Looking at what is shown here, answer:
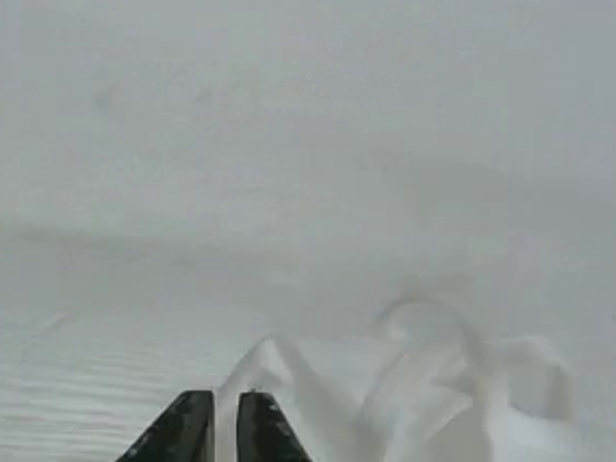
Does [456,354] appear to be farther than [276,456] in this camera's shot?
Yes

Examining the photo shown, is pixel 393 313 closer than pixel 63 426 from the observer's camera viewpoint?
No

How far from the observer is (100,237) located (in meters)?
0.29

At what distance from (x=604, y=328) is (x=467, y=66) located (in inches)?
5.48

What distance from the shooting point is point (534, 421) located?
0.36m

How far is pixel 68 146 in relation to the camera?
0.30 m

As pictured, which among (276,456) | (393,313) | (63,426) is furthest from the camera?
(393,313)

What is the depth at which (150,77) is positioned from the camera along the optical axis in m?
0.33

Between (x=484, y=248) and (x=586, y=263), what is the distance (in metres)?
0.06

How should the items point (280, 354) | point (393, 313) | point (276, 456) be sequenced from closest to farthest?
point (276, 456)
point (280, 354)
point (393, 313)

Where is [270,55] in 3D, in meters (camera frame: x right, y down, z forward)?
(-0.016, -0.072, 0.358)

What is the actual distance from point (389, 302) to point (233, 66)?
0.11 meters

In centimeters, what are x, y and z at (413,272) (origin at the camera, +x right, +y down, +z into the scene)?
(4.4, 1.8, 35.8)

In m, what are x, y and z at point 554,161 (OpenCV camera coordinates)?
(0.118, -0.033, 0.423)

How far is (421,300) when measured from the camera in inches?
13.96

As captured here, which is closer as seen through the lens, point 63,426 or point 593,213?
point 63,426

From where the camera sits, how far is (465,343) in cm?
35.8

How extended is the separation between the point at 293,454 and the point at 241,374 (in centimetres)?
19.4

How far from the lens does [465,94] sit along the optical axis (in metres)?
0.41

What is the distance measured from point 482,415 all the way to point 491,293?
0.06 meters

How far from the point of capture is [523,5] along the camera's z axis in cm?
45.1

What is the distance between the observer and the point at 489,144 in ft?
1.33

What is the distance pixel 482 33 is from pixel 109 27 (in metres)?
0.19
